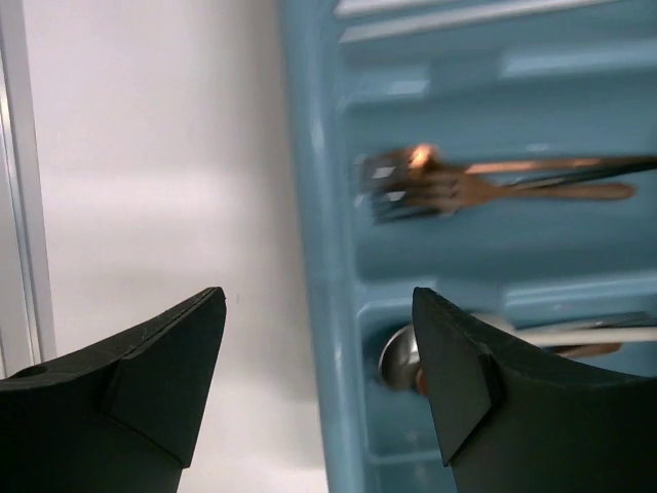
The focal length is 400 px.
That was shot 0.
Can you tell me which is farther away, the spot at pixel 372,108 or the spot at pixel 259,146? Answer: the spot at pixel 259,146
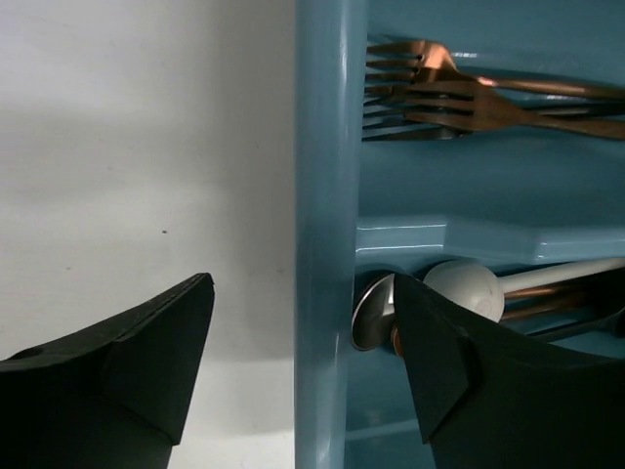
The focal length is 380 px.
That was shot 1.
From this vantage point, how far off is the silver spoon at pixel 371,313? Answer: approximately 214 millimetres
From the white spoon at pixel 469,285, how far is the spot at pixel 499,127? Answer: approximately 87 millimetres
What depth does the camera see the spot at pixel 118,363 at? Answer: approximately 80 millimetres
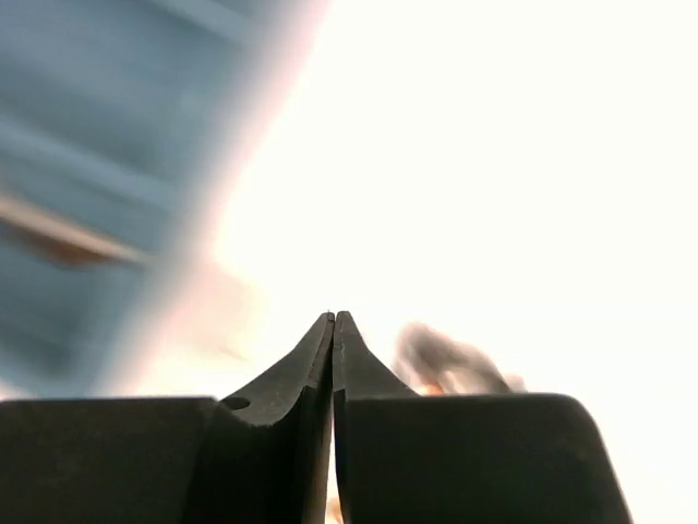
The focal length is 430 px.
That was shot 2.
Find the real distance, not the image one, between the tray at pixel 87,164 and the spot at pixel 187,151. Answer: approximately 72 millimetres
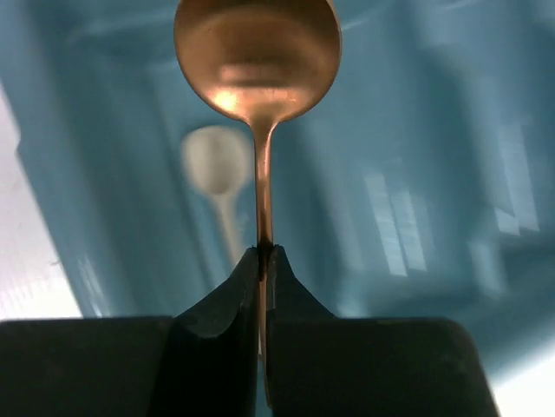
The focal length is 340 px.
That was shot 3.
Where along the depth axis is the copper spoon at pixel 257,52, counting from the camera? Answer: approximately 110 millimetres
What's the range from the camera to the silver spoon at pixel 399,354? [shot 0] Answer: approximately 275 millimetres
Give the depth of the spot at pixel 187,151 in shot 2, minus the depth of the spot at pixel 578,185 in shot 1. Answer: 88 millimetres
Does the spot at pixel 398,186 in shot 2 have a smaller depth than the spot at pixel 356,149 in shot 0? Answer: no
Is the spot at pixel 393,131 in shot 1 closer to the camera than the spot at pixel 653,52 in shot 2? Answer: yes
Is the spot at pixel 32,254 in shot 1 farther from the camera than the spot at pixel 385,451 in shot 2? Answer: yes
